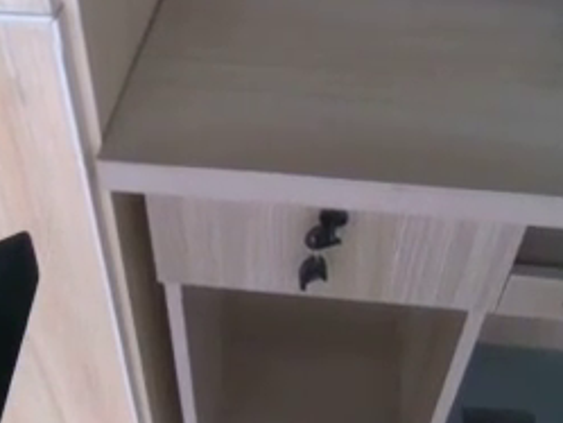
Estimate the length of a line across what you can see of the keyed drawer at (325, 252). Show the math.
Real size ≈ 28.0 cm
Opposite edges: (151, 237), (500, 268)
Size in the image = √((500 − 151)² + (268 − 237)²) = 350 px
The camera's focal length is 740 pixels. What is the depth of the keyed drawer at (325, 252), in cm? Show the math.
Distance = focal length × real size / size in the image = 740 × 28.0 / 350 = 59.2 cm
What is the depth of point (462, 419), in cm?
115.0
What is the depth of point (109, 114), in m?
0.556
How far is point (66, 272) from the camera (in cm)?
62.1
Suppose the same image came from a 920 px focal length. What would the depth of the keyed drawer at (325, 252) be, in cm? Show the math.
Distance = focal length × real size / size in the image = 920 × 28.0 / 350 = 73.6 cm
